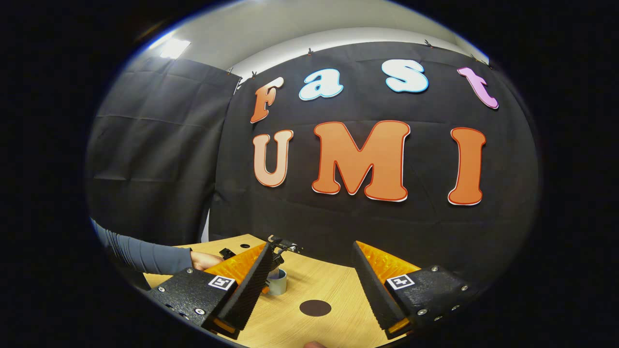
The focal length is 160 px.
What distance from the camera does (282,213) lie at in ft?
2.150

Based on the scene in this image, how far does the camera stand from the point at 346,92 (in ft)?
1.607

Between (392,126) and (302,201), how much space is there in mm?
446

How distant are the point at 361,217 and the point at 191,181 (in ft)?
3.003

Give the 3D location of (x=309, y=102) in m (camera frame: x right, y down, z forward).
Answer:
(-0.013, -0.371, 0.580)

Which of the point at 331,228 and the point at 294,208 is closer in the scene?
the point at 331,228

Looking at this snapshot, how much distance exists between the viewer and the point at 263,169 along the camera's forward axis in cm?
71.2

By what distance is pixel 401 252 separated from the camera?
1.314ft

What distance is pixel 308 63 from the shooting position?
59.9 centimetres

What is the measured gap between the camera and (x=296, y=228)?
621 mm

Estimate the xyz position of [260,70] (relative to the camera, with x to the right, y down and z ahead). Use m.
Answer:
(-0.400, -0.945, 0.848)

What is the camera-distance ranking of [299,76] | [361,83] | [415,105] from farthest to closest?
[299,76] > [361,83] > [415,105]

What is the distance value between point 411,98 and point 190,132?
3.644 ft

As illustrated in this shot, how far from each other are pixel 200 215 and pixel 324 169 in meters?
0.837

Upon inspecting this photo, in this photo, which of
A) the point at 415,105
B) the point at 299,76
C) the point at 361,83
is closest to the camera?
the point at 415,105

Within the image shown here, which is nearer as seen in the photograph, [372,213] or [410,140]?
[410,140]

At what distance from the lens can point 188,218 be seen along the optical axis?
0.696 m

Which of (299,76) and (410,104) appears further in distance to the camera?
(299,76)

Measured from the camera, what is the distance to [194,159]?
0.705 m

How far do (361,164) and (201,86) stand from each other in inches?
46.10

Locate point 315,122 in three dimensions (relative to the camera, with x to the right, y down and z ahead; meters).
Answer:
(0.010, -0.250, 0.558)

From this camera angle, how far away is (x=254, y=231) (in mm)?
785

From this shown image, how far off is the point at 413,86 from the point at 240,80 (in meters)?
1.218
